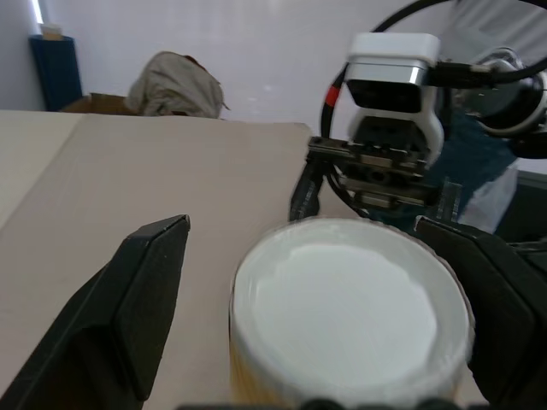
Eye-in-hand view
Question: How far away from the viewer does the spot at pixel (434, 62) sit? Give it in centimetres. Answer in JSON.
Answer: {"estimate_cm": 16.6}

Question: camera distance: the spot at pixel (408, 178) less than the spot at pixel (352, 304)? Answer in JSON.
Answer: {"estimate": false}

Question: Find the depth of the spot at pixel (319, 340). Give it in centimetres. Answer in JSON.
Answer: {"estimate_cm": 6.5}

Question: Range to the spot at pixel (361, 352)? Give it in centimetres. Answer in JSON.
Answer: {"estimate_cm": 6.3}

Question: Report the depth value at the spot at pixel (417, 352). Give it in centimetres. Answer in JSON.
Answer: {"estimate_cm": 6.2}

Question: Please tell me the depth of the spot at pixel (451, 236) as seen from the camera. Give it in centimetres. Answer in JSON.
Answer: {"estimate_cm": 8.1}

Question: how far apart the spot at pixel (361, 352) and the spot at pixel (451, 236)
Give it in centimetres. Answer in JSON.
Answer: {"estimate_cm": 3.9}

